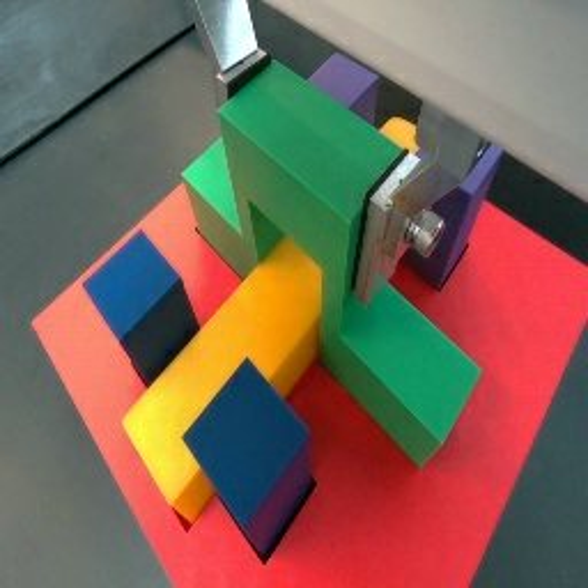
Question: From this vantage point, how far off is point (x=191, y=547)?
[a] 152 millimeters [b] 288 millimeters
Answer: [a] 152 millimeters

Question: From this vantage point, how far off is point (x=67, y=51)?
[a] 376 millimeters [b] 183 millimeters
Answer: [a] 376 millimeters

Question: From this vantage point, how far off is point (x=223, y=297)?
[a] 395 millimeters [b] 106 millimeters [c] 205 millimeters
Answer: [c] 205 millimeters

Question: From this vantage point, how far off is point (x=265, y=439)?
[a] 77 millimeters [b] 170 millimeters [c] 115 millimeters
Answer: [c] 115 millimeters

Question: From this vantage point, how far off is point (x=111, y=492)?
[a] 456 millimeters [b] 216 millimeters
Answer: [b] 216 millimeters

